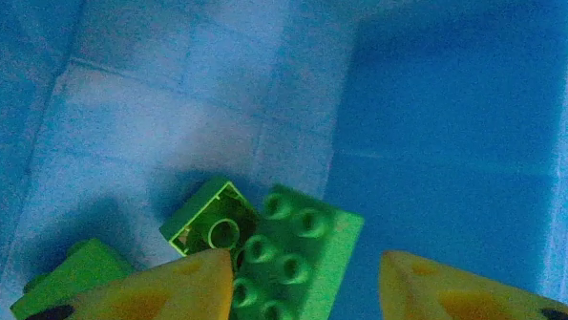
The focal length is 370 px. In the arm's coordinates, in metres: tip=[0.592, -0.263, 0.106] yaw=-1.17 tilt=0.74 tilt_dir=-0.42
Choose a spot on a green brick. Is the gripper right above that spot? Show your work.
Green brick: at (217, 219)
Going straight down, the gripper lands at: (216, 221)
Offset right in the image ≈ 0.000 m
Offset up in the image ≈ 0.001 m
Image right, in the arm's axes = (cos(yaw), sin(yaw)) = (cos(-1.17), sin(-1.17)) = (0.390, -0.921)
Image up, in the arm's axes = (-sin(yaw), cos(yaw)) = (0.921, 0.390)
Move = offset right · image right + offset up · image up = 0.000 · (0.390, -0.921) + 0.001 · (0.921, 0.390) = (0.001, 0.000) m
Target = tip + move = (0.592, -0.263) + (0.001, 0.000) = (0.593, -0.263) m
Distance to move = √(0.001² + 0.000²) = 0.001 m
Lined up (within 0.02 m)? 0.001 < 0.02, so yes
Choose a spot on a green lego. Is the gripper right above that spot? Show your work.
Green lego: at (297, 253)
Going straight down, the gripper lands at: (216, 221)
Offset right in the image ≈ 0.018 m
Offset up in the image ≈ -0.008 m
Image right, in the arm's axes = (cos(yaw), sin(yaw)) = (cos(-1.17), sin(-1.17)) = (0.390, -0.921)
Image up, in the arm's axes = (-sin(yaw), cos(yaw)) = (0.921, 0.390)
Move = offset right · image right + offset up · image up = 0.018 · (0.390, -0.921) + (-0.008) · (0.921, 0.390) = (0.000, -0.020) m
Target = tip + move = (0.592, -0.263) + (0.000, -0.020) = (0.592, -0.283) m
Distance to move = √(0.000² + (-0.020)²) = 0.02000 m
Lined up (within 0.02 m)? 0.02000 ≥ 0.02, so no
